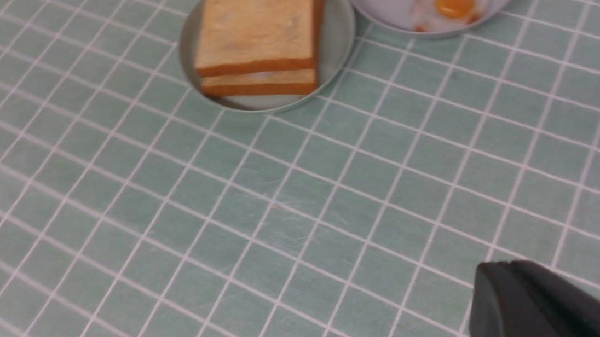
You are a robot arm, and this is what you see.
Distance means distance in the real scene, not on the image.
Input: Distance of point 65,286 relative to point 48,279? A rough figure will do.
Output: 2 centimetres.
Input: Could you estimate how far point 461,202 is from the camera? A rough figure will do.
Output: 43 centimetres.
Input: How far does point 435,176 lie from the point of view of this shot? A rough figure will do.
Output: 45 centimetres.
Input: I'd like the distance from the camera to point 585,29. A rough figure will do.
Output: 49 centimetres.
